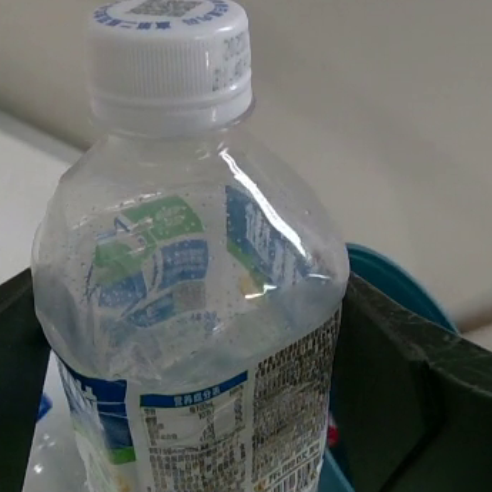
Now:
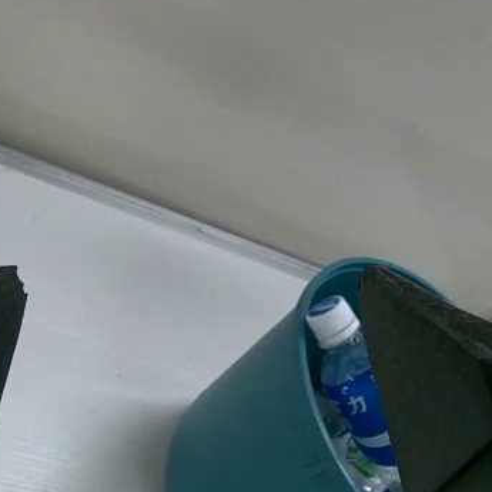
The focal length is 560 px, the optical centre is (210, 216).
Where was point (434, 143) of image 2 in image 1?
[416, 140]
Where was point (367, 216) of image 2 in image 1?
[342, 207]
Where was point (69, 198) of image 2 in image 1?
[47, 163]
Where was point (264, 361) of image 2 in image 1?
hidden
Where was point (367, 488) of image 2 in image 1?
hidden
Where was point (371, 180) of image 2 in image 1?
[351, 172]
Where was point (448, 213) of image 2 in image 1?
[421, 211]
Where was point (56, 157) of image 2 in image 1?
[36, 120]
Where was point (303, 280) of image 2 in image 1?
hidden
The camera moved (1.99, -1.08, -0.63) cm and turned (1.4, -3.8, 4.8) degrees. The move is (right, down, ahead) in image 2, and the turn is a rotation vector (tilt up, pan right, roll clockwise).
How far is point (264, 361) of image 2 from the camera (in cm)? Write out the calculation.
In image 1: hidden, so can't triangulate
Depth by eye: about 41.6 cm
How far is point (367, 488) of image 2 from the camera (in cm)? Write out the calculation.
In image 1: hidden, so can't triangulate
Depth by eye: about 40.4 cm
